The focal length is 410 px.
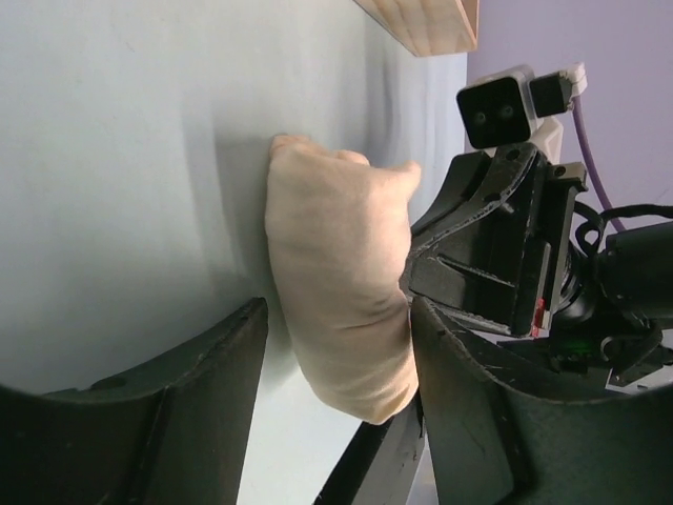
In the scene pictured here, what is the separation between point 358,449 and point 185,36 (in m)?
0.274

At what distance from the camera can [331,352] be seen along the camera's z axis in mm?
145

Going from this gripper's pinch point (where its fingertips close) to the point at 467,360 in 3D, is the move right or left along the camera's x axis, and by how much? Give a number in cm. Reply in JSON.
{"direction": "right", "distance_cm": 2.9}

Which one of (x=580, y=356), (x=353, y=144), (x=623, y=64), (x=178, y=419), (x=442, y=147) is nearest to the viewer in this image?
(x=178, y=419)

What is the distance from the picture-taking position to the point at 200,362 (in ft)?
0.283

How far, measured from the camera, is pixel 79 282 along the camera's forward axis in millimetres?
89

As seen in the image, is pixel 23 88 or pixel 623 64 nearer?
pixel 23 88

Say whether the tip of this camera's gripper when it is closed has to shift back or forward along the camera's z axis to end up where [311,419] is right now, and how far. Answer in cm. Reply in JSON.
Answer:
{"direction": "forward", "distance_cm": 5.7}

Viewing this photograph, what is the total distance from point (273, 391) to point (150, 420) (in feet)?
0.376

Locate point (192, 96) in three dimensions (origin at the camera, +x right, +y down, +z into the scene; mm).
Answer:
(-42, -45, 116)

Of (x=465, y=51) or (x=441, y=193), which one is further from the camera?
(x=465, y=51)

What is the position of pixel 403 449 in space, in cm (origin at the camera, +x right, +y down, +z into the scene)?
(5.9, 18.0, 38.0)

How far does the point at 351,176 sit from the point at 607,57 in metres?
0.712

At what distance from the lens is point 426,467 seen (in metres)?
0.511

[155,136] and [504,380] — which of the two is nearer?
[504,380]

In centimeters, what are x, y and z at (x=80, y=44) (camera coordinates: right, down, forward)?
(-5.4, -4.4, 8.5)

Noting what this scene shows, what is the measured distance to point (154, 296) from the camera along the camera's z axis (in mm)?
109

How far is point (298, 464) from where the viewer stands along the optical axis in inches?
7.72

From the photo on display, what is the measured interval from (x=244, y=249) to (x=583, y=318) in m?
0.247

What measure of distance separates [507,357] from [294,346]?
8.8 cm

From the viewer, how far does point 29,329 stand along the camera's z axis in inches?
3.16

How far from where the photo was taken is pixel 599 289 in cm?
26.7

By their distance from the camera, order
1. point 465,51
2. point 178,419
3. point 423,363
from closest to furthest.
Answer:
point 178,419
point 423,363
point 465,51

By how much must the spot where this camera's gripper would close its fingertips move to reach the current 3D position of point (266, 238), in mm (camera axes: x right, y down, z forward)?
(-26, -24, 8)

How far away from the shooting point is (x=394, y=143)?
30.5 centimetres

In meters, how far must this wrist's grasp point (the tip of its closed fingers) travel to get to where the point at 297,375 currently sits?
0.056

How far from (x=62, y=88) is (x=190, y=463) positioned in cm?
7.8
